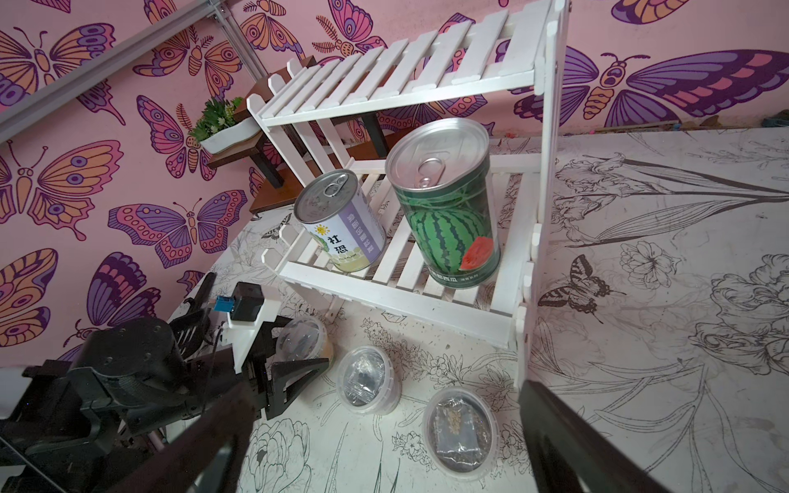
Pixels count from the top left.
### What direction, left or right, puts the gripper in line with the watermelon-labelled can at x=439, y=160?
right

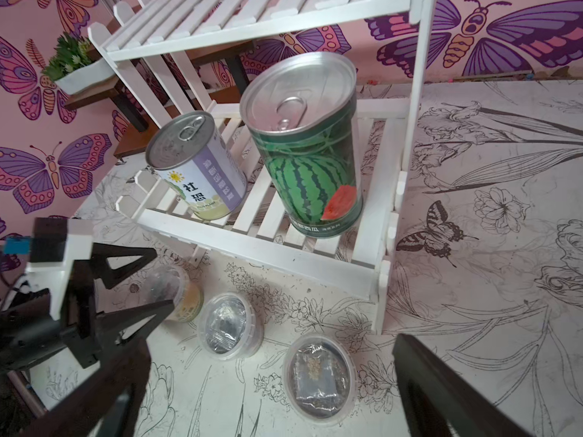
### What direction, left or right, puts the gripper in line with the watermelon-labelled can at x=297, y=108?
right

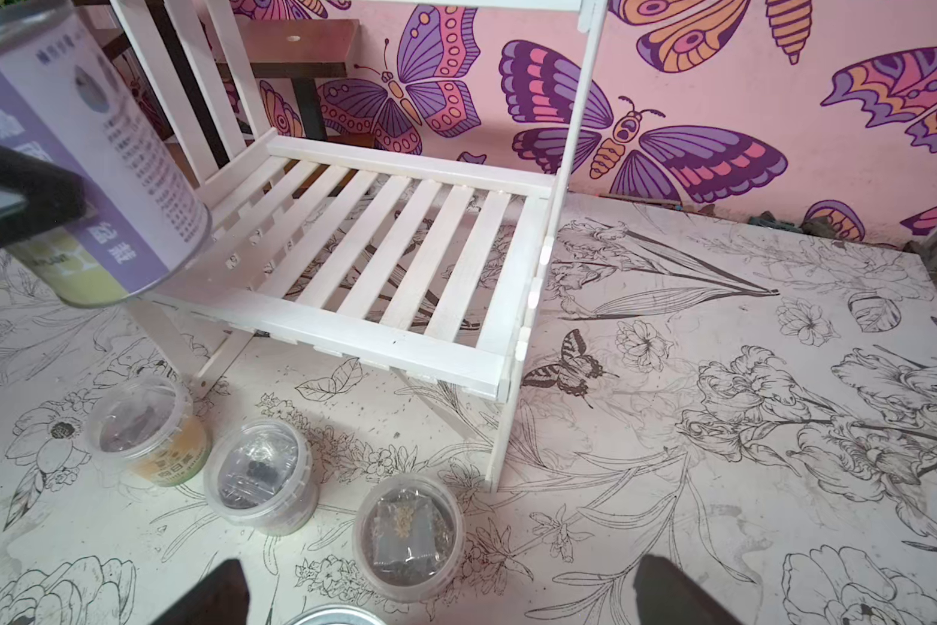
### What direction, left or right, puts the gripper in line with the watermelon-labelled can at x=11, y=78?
left

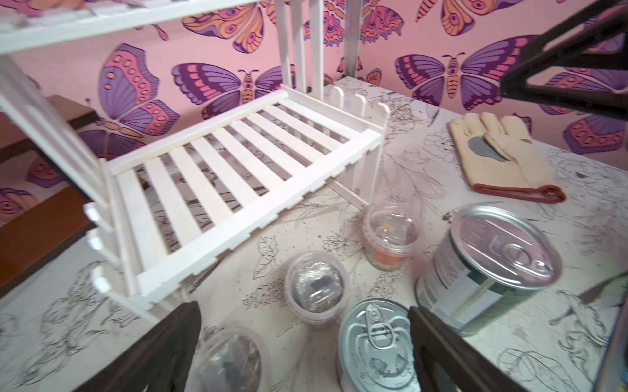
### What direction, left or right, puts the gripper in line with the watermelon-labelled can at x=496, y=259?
right

